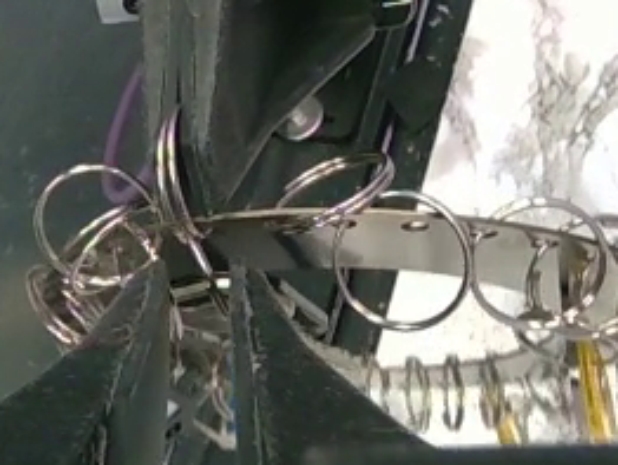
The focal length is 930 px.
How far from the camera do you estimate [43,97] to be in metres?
0.617

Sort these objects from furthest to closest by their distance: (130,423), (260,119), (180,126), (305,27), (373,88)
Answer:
(373,88) > (305,27) > (260,119) > (180,126) > (130,423)

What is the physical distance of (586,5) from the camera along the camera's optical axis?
0.504 meters

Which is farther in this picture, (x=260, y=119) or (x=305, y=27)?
(x=305, y=27)

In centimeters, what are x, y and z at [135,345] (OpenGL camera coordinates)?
(-2.0, -1.3, -10.9)

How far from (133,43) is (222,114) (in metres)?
0.475

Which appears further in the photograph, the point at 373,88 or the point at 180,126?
the point at 373,88

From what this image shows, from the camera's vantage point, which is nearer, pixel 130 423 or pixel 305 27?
pixel 130 423

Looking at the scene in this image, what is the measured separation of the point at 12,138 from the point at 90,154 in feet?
0.227

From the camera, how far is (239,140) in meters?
0.161

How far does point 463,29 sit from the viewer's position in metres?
0.529

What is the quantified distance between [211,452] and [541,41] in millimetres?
280

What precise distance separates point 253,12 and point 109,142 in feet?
1.402

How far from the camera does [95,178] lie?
1.889 ft

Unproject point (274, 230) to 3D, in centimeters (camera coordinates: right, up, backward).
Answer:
(-0.6, 0.1, -15.7)

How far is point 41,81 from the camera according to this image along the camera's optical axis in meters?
0.624

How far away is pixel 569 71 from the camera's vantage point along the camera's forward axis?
0.494 metres

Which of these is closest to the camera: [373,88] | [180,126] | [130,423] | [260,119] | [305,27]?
[130,423]

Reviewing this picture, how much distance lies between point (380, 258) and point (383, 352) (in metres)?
0.313

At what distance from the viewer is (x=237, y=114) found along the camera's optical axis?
16.1 centimetres

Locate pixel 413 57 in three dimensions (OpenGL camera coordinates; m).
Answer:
(0.060, 0.101, -0.536)

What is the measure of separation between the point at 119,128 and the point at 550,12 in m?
0.268

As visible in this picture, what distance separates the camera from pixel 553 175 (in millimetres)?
477
